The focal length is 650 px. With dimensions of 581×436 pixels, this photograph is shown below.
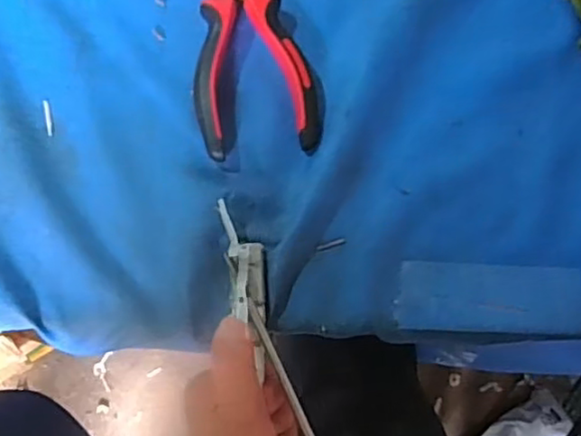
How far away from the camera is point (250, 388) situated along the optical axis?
0.333 meters

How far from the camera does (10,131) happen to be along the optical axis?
15.70 inches

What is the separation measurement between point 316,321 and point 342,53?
170mm

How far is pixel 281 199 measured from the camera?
1.293 feet

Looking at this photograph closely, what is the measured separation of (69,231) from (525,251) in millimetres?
275

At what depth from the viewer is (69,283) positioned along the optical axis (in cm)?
37.7

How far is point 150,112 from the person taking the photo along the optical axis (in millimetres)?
410

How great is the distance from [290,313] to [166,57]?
179mm

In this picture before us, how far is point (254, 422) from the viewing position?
0.325m

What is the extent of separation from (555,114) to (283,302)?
0.695 ft

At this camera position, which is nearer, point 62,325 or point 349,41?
point 62,325

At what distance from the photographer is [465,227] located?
0.401 meters

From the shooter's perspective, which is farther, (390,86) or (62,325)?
(390,86)

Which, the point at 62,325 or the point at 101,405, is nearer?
the point at 62,325

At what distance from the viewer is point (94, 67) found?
1.363 ft

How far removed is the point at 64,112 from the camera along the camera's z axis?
40.6 cm

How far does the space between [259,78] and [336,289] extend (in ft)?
0.464

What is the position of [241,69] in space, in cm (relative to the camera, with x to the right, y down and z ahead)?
(-3.0, -9.0, 42.1)

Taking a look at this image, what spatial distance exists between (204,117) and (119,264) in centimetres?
10.0

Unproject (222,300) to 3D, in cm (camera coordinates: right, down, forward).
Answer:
(-4.0, 4.9, 37.7)

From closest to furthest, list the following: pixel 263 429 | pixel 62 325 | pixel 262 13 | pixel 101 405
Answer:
pixel 263 429 → pixel 62 325 → pixel 262 13 → pixel 101 405

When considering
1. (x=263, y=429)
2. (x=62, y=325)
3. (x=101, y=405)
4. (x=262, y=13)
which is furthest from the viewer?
(x=101, y=405)

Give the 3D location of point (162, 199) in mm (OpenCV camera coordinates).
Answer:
(-76, -9, 393)
